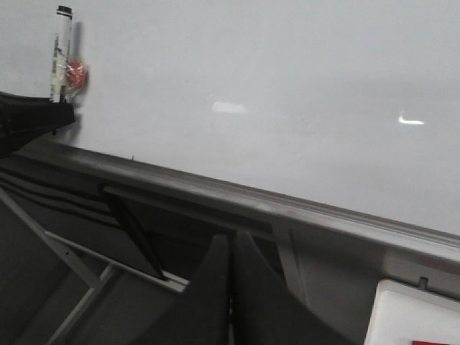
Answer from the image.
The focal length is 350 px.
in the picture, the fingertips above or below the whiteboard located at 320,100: Below.
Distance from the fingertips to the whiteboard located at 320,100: 7.1 inches.
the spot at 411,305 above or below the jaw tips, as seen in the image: Below.
